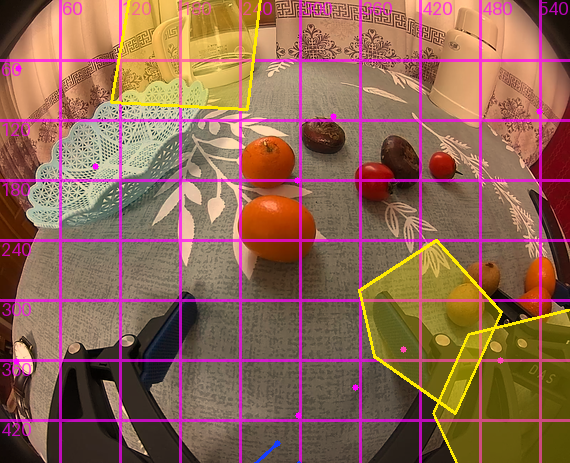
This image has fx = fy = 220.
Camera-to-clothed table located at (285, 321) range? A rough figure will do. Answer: 11 cm
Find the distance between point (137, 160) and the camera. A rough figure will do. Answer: 19 cm
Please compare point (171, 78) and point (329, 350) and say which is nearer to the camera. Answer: Point (329, 350)
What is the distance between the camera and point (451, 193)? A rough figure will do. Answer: 16 cm
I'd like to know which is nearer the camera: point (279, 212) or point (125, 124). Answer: Point (279, 212)
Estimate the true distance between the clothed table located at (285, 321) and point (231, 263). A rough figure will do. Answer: 5 cm
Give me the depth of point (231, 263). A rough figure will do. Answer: 13 cm
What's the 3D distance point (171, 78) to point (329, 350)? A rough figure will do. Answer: 42 cm
